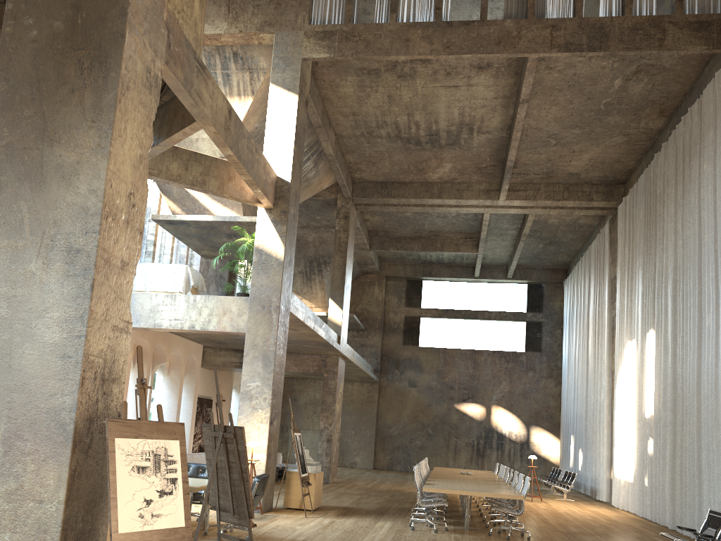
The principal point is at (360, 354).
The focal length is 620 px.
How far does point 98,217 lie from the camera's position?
15.3 ft

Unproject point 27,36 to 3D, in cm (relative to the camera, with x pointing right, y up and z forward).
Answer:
(-268, 255, 497)

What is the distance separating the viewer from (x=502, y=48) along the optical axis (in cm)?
1163

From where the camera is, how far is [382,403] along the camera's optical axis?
91.5 ft

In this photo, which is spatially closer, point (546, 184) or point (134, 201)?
point (134, 201)

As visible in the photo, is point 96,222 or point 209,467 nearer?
point 96,222

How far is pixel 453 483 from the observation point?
1136cm

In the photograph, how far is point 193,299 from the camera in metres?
12.3

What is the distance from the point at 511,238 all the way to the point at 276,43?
45.2 feet

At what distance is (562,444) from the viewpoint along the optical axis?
25.3m

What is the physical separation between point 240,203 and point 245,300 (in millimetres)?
3546

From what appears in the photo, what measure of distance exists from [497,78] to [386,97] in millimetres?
2580

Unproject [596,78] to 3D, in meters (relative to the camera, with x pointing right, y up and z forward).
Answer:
(5.00, 5.85, 13.14)

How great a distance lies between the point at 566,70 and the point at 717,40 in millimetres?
2800

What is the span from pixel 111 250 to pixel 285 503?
8059mm

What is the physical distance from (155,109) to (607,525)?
12.0m

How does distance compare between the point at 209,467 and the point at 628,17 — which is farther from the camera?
the point at 628,17

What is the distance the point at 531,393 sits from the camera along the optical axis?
88.7 ft

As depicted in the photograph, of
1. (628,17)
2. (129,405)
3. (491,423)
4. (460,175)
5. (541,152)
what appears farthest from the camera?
(491,423)

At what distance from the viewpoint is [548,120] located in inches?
588

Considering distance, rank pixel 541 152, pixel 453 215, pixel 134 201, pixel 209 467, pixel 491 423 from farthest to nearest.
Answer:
1. pixel 491 423
2. pixel 453 215
3. pixel 541 152
4. pixel 209 467
5. pixel 134 201

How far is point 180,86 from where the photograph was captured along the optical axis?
7.74m

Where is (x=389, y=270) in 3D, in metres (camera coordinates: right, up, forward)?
(1.34, 3.82, 28.34)
